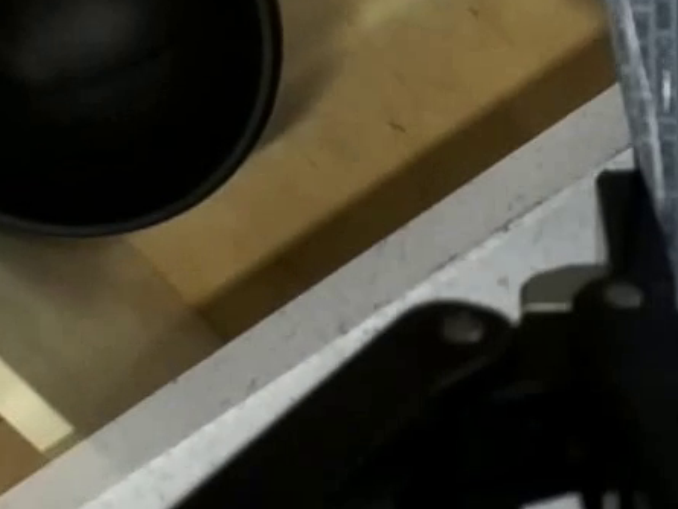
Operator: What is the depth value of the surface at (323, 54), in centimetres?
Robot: 37.1 centimetres.
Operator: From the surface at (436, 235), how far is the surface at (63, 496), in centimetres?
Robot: 10.8 centimetres.
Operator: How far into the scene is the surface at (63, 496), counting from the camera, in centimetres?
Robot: 28.2 centimetres.
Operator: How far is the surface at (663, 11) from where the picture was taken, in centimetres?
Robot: 13.0 centimetres.
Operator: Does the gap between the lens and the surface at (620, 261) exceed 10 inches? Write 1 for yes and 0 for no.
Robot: 0
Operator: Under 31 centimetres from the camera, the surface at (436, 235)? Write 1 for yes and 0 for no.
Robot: 1
